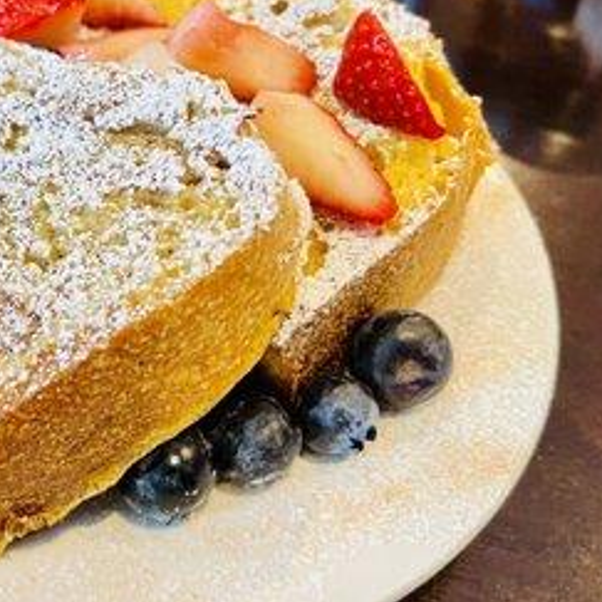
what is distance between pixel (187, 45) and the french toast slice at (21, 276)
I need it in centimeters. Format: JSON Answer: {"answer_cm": 8.5}
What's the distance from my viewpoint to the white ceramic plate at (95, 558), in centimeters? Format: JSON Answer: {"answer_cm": 40.9}
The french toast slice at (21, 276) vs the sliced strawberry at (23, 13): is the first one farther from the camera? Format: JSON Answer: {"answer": false}
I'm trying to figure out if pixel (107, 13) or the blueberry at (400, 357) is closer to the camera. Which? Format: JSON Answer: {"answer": "blueberry at (400, 357)"}
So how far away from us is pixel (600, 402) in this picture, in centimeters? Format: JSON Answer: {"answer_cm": 47.1}
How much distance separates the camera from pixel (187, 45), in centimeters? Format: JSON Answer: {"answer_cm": 47.1}
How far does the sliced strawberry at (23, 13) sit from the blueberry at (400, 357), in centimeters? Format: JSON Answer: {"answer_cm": 12.0}
